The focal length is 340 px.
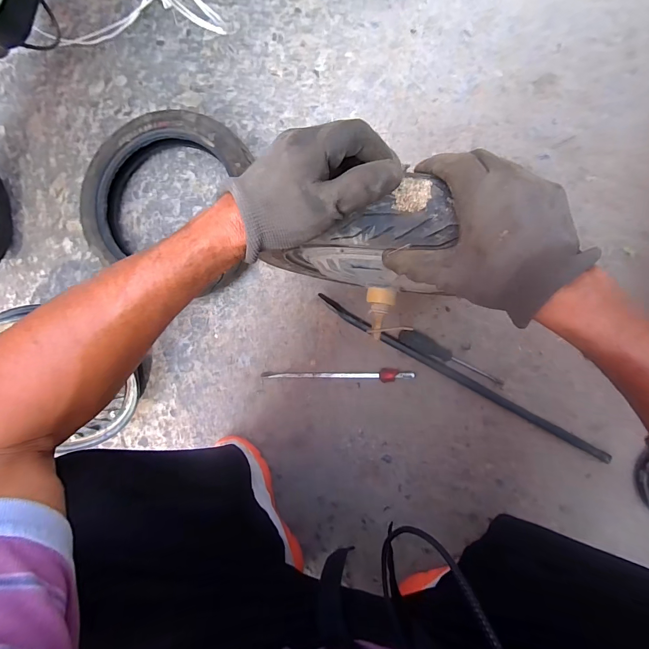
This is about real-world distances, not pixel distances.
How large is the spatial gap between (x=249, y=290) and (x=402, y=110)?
1.401 ft

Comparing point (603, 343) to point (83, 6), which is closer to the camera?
point (603, 343)

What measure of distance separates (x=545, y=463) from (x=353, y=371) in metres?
0.355

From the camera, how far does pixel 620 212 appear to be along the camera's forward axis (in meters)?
0.569

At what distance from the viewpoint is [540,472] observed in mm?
581

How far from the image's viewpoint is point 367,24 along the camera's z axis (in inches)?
24.91

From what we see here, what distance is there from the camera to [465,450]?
0.592 m

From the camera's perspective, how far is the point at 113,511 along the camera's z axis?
13.39 inches

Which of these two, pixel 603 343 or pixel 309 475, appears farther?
pixel 309 475

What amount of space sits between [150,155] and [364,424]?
0.666 metres

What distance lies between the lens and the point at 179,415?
66.3 cm

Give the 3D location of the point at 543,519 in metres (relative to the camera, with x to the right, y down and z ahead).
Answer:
(0.367, 0.327, 0.575)

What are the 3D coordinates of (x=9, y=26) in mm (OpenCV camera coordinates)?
(-521, -494, 569)

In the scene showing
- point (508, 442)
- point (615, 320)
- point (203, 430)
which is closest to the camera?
point (615, 320)

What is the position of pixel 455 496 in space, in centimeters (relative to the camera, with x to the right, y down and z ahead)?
(22.5, 29.5, 58.9)

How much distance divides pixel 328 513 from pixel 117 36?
1031 mm

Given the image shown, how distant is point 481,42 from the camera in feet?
1.983

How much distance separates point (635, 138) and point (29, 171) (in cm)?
114.2

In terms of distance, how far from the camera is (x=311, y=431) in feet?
2.062

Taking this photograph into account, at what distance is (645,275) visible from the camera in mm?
548

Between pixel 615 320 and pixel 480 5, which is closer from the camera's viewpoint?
pixel 615 320

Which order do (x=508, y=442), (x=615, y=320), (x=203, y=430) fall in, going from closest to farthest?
1. (x=615, y=320)
2. (x=508, y=442)
3. (x=203, y=430)

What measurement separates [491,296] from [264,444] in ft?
1.676
